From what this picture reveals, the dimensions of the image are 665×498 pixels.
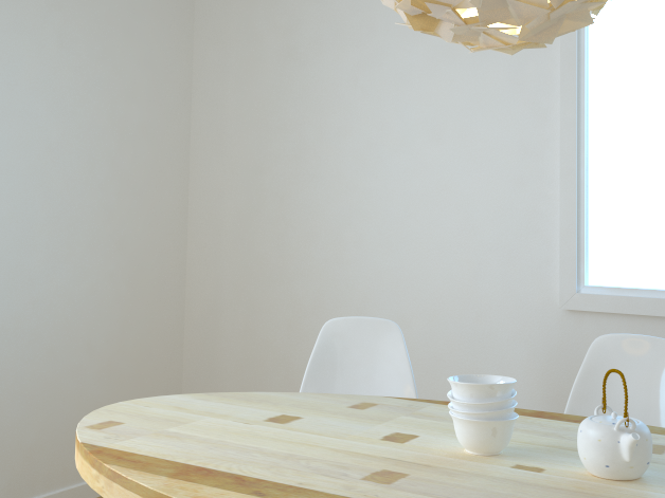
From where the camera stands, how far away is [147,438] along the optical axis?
2176mm

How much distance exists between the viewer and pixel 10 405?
12.4 ft

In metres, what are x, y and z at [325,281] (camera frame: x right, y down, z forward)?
(-0.03, 0.14, 4.19)

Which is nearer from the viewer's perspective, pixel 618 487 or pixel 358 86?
pixel 618 487

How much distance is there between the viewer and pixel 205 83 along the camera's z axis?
14.9 ft

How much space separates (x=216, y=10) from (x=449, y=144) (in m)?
1.43

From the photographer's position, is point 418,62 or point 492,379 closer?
point 492,379

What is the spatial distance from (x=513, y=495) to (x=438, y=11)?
928 mm

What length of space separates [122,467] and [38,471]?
218cm

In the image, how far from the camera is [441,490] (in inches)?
71.8

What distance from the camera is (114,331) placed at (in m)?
4.23

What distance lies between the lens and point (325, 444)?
2.15 m

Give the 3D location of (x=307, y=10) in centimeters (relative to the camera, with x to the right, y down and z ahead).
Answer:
(-11, -110, 421)

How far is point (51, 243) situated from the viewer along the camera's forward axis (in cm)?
389

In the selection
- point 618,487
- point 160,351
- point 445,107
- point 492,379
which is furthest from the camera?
point 160,351

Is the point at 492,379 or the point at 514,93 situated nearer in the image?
the point at 492,379

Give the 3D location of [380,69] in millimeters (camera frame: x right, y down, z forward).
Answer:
(210, -782, 4017)

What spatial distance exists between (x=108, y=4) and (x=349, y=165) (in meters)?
1.29

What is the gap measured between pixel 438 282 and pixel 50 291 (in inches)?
63.0

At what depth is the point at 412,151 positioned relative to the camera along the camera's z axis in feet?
12.9

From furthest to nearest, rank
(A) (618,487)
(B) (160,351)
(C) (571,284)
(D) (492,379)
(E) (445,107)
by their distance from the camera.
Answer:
(B) (160,351)
(E) (445,107)
(C) (571,284)
(D) (492,379)
(A) (618,487)

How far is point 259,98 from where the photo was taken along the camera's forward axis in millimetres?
4364

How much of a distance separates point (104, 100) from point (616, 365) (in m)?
2.44
